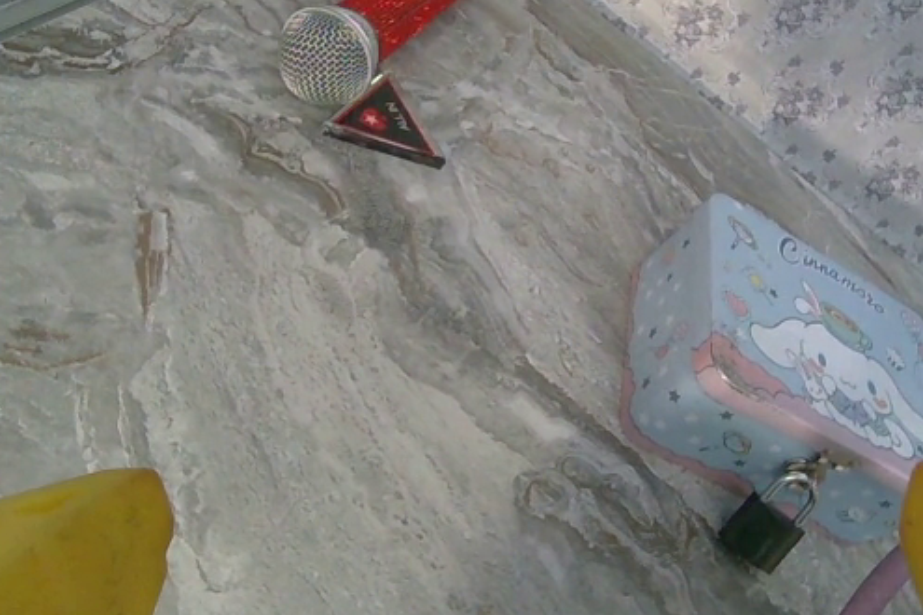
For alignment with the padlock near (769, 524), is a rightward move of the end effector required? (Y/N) Y
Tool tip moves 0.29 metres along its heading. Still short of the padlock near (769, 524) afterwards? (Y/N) N
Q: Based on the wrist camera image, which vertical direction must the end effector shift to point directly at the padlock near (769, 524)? down
